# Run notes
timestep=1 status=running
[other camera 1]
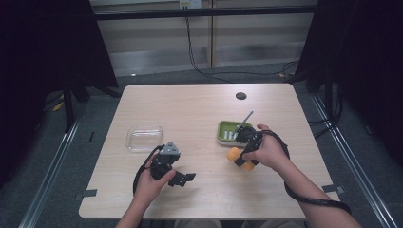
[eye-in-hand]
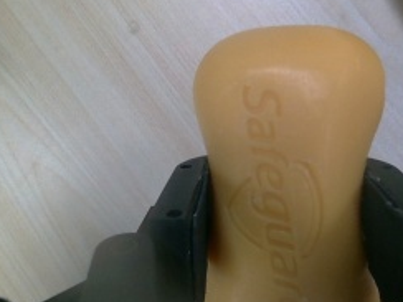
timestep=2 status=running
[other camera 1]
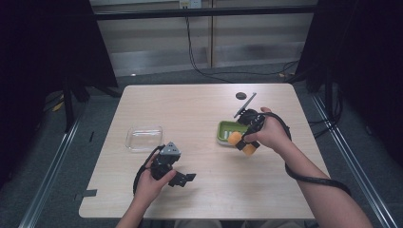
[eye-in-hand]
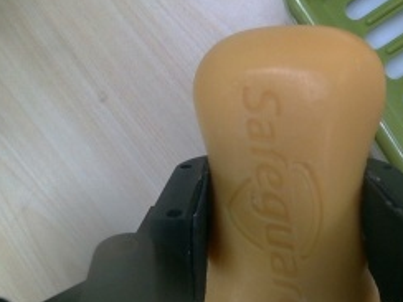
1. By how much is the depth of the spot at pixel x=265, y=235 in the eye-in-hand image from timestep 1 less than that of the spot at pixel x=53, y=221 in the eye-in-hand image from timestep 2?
145mm
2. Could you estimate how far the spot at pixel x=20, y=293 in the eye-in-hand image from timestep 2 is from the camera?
227mm
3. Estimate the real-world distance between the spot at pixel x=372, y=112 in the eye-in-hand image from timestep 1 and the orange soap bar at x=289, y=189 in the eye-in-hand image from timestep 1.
25mm
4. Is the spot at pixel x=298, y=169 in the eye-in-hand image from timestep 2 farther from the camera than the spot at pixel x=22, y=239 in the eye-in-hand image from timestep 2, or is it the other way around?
the spot at pixel x=22, y=239 in the eye-in-hand image from timestep 2
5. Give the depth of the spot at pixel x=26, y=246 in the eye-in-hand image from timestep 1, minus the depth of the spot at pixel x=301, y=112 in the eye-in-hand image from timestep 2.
121mm
